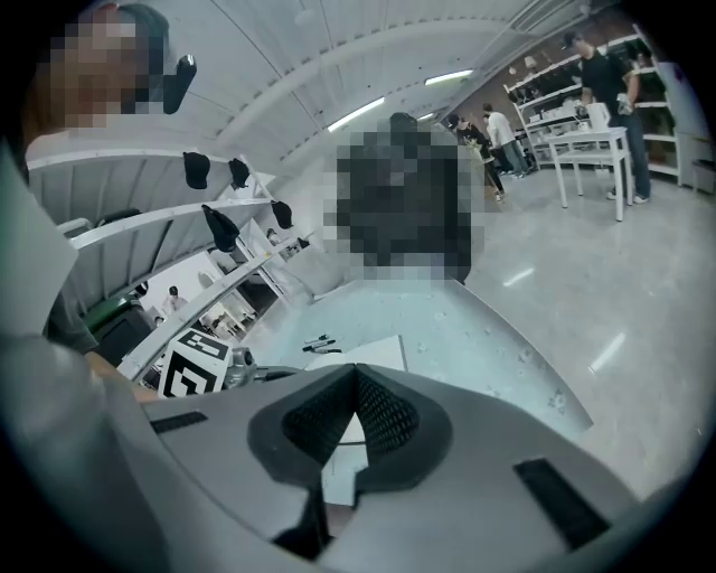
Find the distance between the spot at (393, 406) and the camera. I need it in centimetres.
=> about 6.6 centimetres
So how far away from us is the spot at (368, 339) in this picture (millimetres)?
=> about 423 millimetres
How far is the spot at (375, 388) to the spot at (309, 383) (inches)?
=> about 1.4 inches
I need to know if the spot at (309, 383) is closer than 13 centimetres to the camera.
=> yes
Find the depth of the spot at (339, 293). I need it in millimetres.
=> about 771 millimetres
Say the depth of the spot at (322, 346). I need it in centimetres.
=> about 50.3 centimetres
